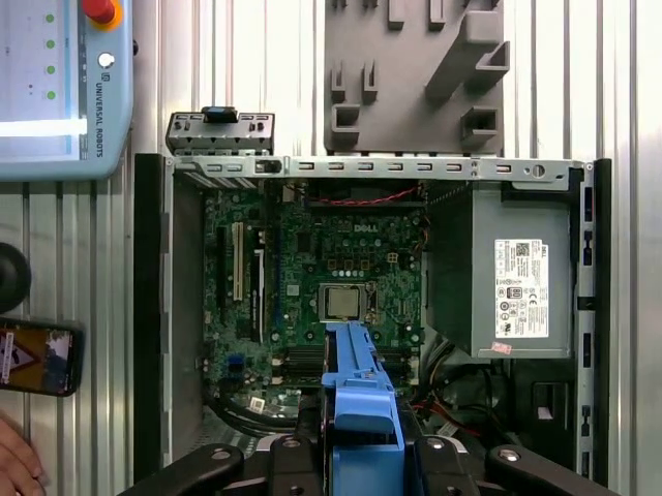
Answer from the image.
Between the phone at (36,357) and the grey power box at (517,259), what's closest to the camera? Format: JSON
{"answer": "grey power box"}
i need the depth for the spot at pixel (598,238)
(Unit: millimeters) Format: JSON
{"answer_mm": 307}
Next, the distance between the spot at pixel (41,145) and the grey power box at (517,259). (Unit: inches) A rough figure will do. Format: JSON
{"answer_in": 19}
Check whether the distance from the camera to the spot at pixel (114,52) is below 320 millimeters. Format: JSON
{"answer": false}
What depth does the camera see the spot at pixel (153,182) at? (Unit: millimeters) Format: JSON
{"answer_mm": 303}
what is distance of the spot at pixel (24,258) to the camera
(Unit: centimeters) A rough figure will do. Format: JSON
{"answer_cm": 47}
